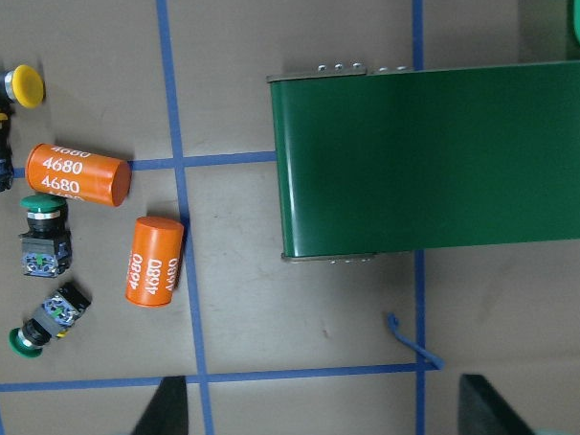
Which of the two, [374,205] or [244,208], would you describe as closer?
[374,205]

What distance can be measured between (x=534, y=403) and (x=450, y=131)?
33.9 centimetres

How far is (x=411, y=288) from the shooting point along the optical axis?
1.532ft

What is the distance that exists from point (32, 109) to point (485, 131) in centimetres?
42.3

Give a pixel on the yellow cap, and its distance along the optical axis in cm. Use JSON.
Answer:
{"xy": [25, 82], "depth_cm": 40.7}

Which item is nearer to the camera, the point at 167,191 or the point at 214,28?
the point at 214,28

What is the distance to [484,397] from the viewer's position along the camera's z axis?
0.417ft

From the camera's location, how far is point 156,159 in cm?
44.5

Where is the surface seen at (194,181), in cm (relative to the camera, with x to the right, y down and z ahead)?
(-9.6, -3.6, 44.9)

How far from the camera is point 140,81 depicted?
431 millimetres

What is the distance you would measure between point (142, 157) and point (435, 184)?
0.28m

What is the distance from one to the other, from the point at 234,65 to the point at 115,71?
0.12m

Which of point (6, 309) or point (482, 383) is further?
point (6, 309)

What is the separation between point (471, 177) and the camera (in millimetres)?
370

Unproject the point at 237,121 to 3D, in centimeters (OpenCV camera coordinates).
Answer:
(-5.1, -9.5, 43.6)

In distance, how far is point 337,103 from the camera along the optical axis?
361mm

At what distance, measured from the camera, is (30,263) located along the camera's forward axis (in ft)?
1.44

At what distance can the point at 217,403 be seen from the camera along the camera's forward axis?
1.631 ft
